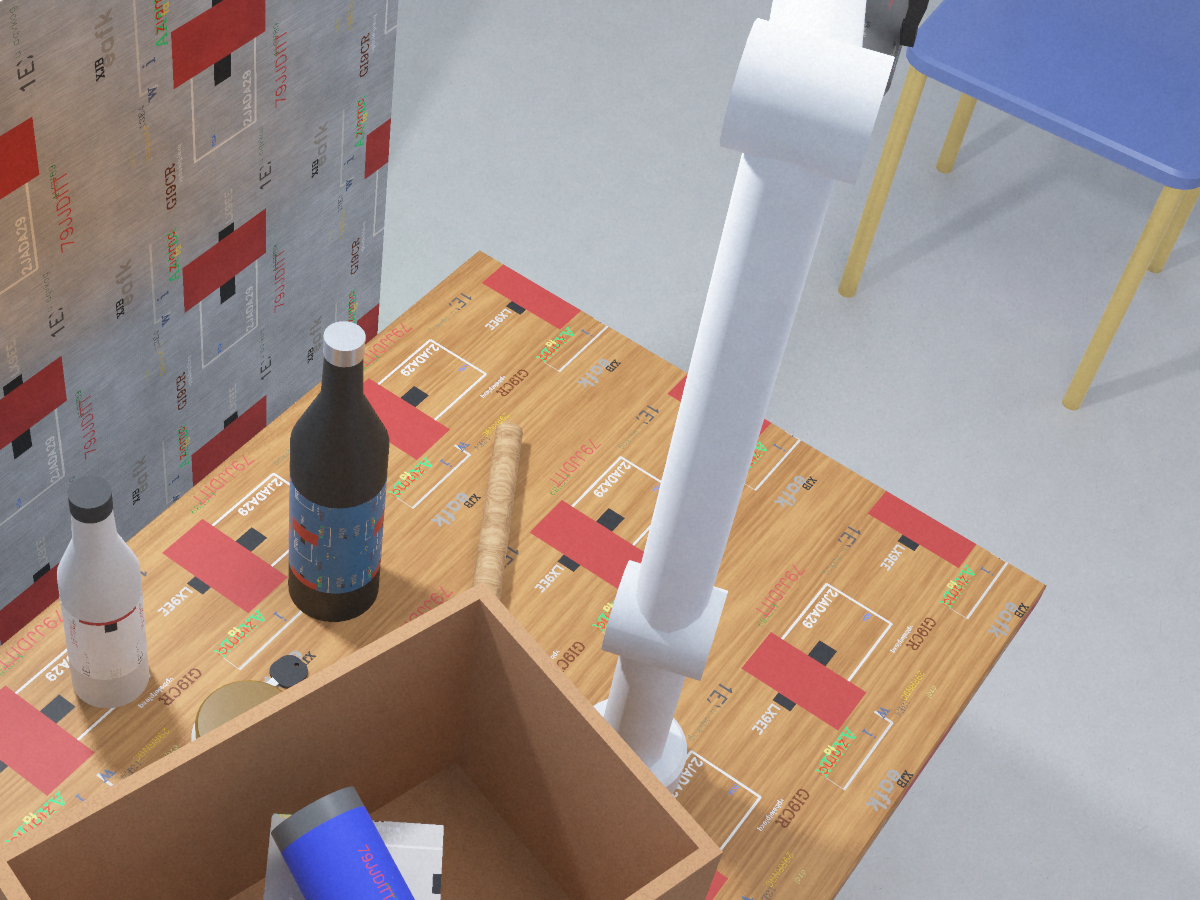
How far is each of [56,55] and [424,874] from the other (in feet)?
2.149

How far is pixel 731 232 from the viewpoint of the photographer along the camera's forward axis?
102.4 cm

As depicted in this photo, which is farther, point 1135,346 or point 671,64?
point 671,64

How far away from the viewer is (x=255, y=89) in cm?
160.0

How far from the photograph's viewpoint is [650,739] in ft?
4.589

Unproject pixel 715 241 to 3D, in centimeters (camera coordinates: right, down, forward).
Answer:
(18.1, -32.7, 287.7)

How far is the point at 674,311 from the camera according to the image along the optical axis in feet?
9.055

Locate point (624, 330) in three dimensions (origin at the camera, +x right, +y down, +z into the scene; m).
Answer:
(0.036, -0.177, 2.719)

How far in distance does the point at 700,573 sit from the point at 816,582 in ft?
1.326

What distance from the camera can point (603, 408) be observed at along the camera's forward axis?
5.668 feet

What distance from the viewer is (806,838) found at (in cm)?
145.2

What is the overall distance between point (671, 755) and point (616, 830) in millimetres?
181

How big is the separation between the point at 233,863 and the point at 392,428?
48.5 centimetres

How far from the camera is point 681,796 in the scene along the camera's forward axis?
57.54 inches

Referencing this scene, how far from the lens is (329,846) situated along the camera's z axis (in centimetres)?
117.5

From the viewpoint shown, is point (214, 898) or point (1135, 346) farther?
point (1135, 346)

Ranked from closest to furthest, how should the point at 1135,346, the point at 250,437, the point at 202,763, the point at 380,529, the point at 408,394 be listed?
the point at 202,763, the point at 380,529, the point at 408,394, the point at 250,437, the point at 1135,346
